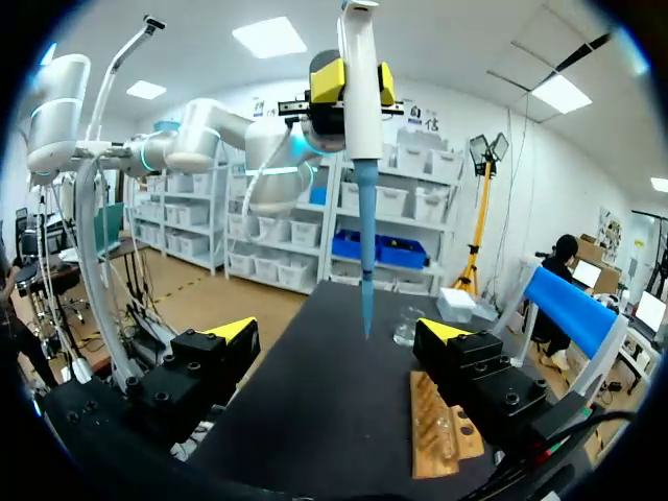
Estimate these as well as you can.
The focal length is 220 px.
Prompt: Quick one: depth of point (466, 136)?
(A) 2.0 meters
(B) 3.4 meters
Response: A

Prompt: Is point (223, 109) nearer than 0.3 meters to the camera or not?
(A) No
(B) Yes
Response: A

Prompt: Let me check the distance from point (236, 156) to point (229, 191).
(A) 0.8 meters
(B) 0.4 meters
(C) 0.1 meters
(D) 0.2 meters
Response: B

Prompt: Point (337, 352) or point (418, 185): which one is nearer the camera?
(A) point (418, 185)
(B) point (337, 352)
Response: B

Prompt: Tell me the distance between the camera and point (236, 156).
(A) 2.1 meters
(B) 4.5 meters
Response: A

Prompt: Depth reading at point (229, 191)?
(A) 2.1 meters
(B) 1.4 meters
Response: A

